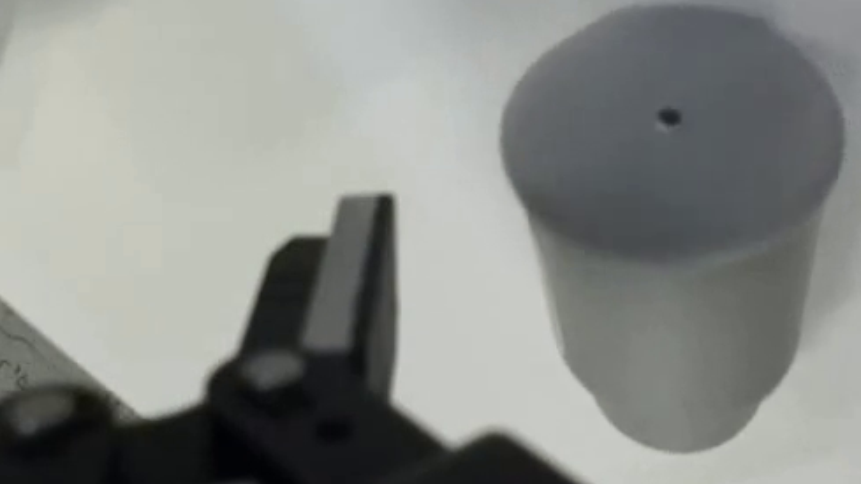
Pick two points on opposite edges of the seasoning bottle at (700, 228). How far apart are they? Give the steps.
True span ≈ 6.3 cm
Opposite edges: (632, 8), (757, 408)
Apparent span = sqrt((757 - 632)^2 + (408 - 8)^2) = 419 px
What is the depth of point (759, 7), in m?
0.188
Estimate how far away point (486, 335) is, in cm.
26.5
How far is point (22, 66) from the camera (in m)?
0.247
